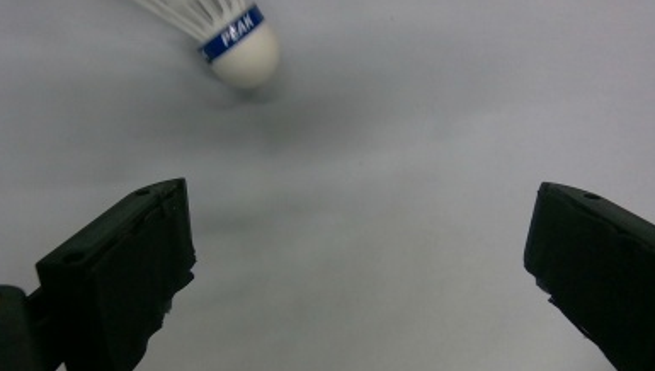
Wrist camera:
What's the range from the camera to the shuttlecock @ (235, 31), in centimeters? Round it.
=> 12
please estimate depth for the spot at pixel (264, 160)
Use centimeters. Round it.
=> 15
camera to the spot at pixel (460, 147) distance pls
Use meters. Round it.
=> 0.17
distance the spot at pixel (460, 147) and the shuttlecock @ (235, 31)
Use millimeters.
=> 110
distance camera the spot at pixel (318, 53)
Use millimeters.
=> 149
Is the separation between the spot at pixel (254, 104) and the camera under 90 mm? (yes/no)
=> no
